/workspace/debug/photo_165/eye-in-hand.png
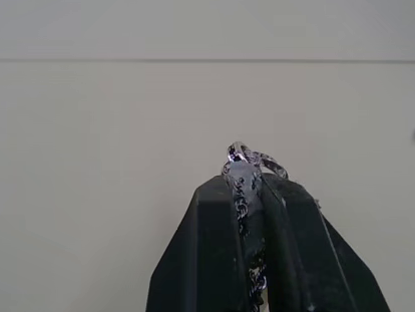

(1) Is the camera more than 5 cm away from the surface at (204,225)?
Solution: Yes
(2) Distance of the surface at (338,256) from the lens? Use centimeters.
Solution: The surface at (338,256) sits about 6.6 cm away.
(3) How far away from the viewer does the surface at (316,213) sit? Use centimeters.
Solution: Estimated at 7.3 cm.
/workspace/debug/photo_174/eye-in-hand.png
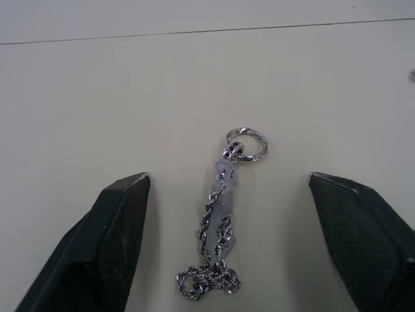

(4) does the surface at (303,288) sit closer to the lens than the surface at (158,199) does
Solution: Yes
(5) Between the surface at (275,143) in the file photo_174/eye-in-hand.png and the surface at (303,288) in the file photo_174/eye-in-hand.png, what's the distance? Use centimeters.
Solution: Estimated: 6.0 cm.
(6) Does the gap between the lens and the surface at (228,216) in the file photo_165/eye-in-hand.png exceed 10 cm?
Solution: No
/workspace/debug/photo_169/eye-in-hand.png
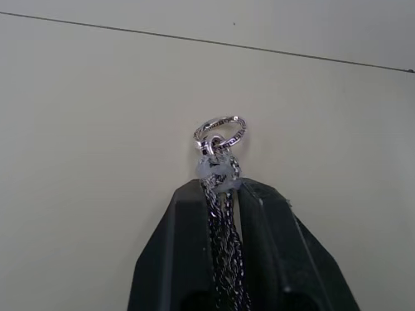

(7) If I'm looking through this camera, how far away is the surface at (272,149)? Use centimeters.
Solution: Somewhere near 11.5 cm.
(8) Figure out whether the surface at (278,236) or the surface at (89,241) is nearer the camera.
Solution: The surface at (278,236) is closer to the camera.
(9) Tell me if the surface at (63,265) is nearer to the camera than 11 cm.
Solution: Yes
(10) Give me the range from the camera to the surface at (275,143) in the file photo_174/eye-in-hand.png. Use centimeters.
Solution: Its depth is about 11.7 cm.
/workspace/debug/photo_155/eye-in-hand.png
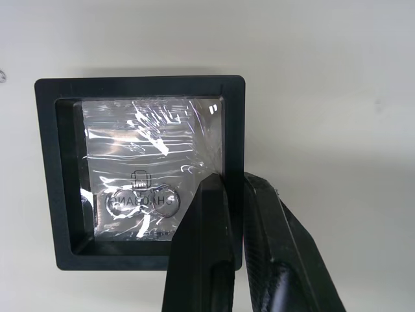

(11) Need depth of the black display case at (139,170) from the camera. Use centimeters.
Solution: Around 9.6 cm.
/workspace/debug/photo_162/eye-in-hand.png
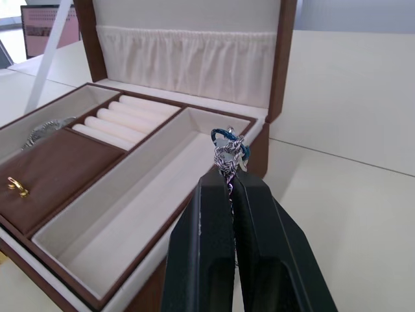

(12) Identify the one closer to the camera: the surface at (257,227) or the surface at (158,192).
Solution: The closer one is the surface at (257,227).
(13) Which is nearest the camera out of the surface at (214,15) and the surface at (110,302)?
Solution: the surface at (110,302)
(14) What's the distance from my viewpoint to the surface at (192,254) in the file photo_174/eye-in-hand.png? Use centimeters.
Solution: About 9.2 cm from the camera.
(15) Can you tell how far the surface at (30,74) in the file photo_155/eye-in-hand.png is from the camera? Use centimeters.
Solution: 10.5 cm from the camera.
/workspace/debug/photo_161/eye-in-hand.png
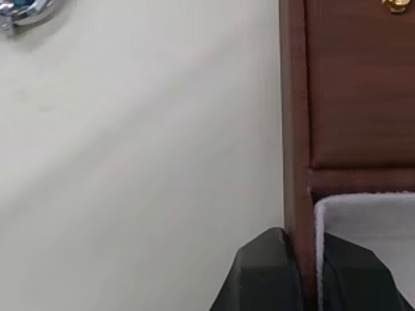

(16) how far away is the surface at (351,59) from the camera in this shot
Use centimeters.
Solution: Its depth is about 9.0 cm.
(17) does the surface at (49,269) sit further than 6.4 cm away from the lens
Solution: Yes
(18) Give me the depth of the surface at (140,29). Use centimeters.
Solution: That's 12.7 cm.
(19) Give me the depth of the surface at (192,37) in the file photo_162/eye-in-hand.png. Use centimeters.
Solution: Its depth is about 22.3 cm.
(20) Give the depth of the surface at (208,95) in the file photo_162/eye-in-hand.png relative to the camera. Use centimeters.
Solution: The depth is 23.9 cm.
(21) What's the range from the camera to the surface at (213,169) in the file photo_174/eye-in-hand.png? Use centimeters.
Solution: Somewhere near 11.1 cm.
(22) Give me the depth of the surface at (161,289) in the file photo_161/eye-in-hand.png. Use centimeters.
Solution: I'd estimate 10.2 cm.
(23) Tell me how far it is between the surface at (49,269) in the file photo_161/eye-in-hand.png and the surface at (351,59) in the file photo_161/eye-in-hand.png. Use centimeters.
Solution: Looks like 6.7 cm.
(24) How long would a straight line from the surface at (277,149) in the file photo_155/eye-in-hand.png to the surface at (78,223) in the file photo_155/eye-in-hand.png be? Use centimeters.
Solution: 8.2 cm or so.
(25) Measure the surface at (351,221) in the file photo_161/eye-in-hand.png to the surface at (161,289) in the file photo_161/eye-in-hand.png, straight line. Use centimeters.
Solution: Somewhere around 3.7 cm.
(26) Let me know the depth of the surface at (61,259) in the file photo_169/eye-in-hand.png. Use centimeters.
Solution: About 9.0 cm.
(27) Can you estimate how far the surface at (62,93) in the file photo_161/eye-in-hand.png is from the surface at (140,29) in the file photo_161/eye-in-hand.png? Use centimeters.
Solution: About 2.3 cm apart.
